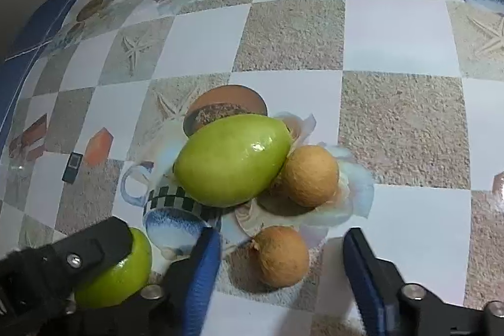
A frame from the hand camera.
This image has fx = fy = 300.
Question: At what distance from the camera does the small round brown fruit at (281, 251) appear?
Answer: It's 11.4 centimeters away.

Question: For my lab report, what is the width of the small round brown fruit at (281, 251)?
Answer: About 2.0 centimeters across.

